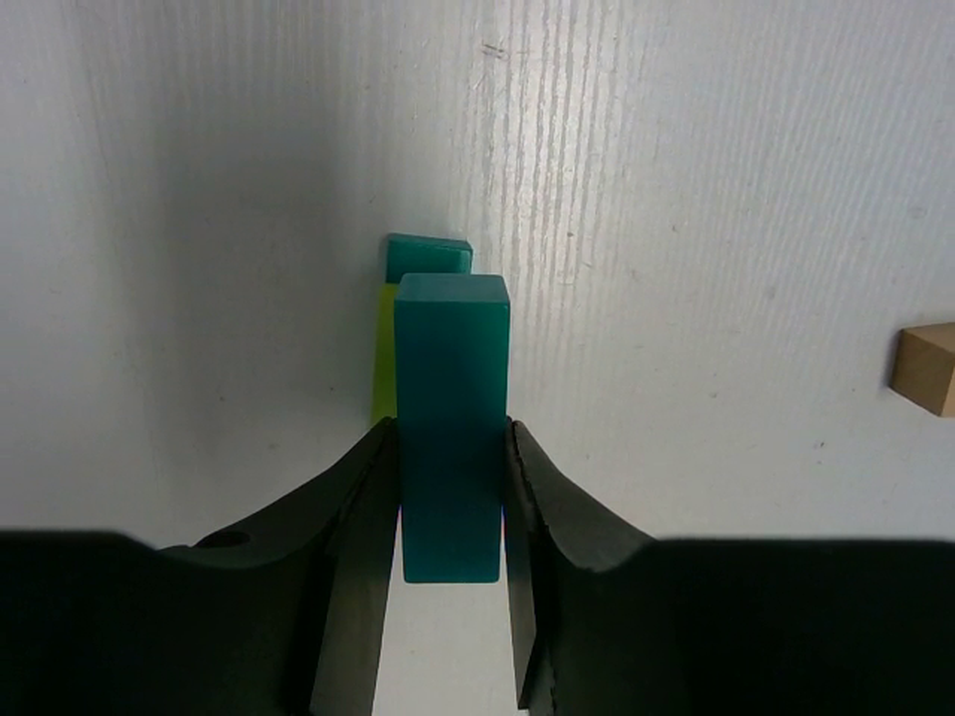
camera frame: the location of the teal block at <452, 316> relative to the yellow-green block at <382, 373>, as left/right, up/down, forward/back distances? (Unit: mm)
Right 23 mm; up 13 mm; back 49 mm
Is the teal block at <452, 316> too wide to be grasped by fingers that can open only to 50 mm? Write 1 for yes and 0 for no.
0
